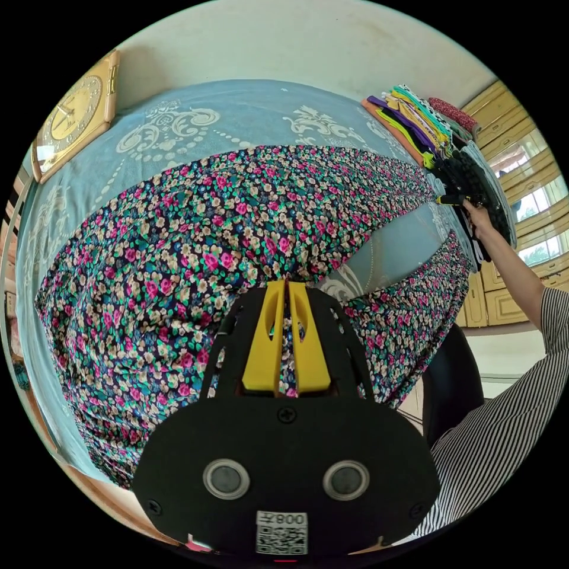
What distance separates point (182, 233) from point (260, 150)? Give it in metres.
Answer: 0.214 metres.
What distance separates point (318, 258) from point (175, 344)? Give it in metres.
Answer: 0.230 metres.
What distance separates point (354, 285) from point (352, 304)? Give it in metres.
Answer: 0.035 metres.
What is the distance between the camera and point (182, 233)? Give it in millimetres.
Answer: 194 millimetres.
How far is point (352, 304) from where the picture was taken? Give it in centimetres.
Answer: 26.1 centimetres.
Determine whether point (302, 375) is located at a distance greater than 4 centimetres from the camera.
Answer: Yes.
